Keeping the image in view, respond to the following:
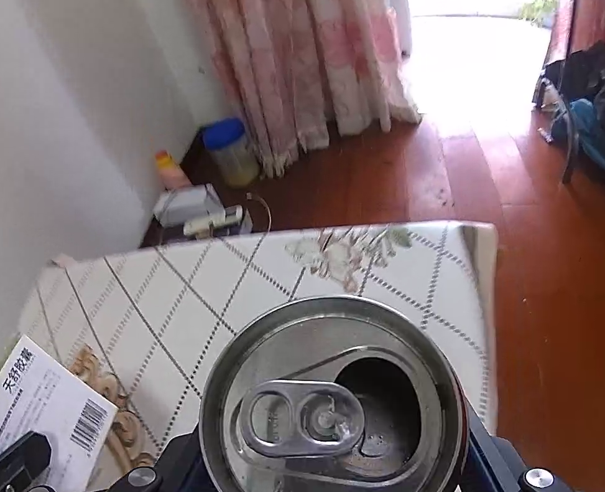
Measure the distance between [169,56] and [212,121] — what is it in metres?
0.313

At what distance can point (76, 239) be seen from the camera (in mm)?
804

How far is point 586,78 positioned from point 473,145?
43.5cm

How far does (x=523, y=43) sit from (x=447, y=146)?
1.149 metres

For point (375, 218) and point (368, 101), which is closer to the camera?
point (375, 218)

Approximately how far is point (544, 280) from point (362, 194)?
0.528 m

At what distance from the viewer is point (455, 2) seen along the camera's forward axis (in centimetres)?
198.5

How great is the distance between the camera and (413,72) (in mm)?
1501

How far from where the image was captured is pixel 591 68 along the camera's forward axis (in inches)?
31.54

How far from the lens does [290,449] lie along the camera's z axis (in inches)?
2.58

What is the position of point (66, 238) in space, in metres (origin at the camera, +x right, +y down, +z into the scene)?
(-0.548, -0.037, 0.774)

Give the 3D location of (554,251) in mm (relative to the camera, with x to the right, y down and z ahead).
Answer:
(589, -5, 765)

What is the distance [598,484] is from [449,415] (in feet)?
2.351

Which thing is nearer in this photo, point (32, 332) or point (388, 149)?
point (32, 332)

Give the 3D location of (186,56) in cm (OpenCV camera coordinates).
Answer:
(-40.9, -66.7, 118.3)

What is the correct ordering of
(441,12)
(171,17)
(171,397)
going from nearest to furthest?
(171,397), (171,17), (441,12)

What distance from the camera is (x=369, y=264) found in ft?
1.079

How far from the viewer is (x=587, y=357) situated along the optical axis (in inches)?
23.19

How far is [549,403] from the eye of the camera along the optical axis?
22.12 inches

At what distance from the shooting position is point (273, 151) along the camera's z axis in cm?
113.6

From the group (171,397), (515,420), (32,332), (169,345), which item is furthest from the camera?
(515,420)

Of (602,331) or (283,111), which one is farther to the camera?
(283,111)

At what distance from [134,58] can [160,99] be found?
178mm
